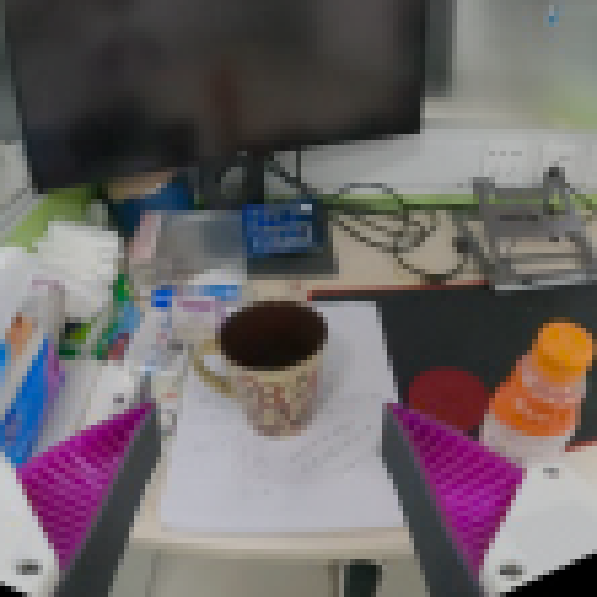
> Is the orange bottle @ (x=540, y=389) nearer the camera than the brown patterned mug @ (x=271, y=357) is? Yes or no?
yes
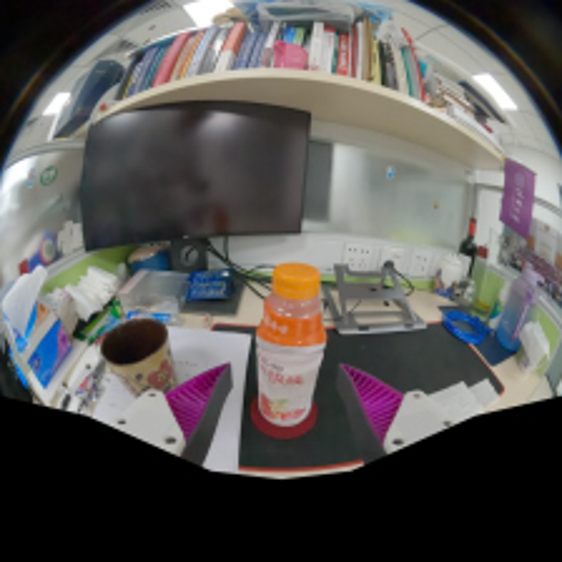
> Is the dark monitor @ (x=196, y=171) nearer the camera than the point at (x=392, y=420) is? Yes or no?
no
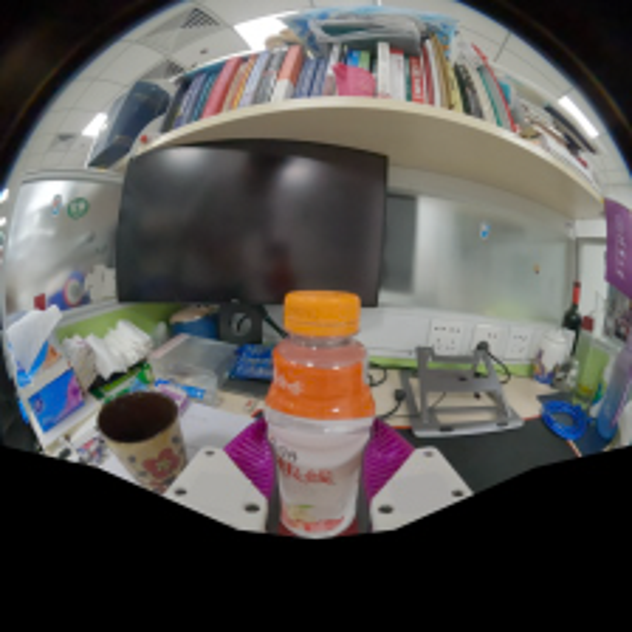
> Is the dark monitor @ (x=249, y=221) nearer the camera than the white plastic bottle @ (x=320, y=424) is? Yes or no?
no
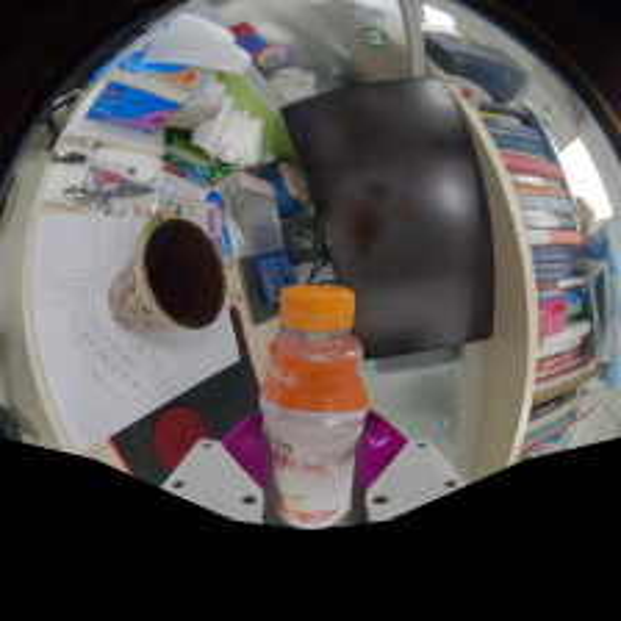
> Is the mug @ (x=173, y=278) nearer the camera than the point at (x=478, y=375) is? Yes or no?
yes
